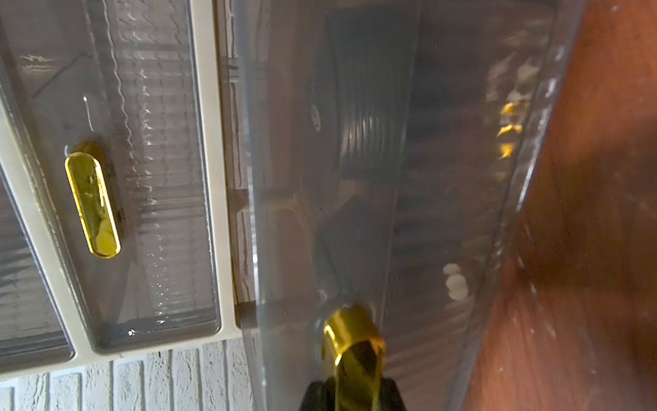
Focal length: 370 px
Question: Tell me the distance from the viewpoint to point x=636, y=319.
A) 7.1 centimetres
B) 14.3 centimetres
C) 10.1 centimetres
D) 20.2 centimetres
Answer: A

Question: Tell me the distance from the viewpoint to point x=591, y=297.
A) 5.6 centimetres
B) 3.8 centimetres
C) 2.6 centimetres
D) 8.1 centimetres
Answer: D

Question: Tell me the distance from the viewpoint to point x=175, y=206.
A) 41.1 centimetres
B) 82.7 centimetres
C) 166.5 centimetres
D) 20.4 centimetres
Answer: D

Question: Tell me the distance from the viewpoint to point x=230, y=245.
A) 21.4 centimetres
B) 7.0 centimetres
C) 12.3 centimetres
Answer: A

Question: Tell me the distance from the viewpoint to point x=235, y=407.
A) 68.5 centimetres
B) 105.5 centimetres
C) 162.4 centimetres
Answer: A

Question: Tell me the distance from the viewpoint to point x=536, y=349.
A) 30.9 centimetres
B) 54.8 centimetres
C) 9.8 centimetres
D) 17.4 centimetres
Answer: C

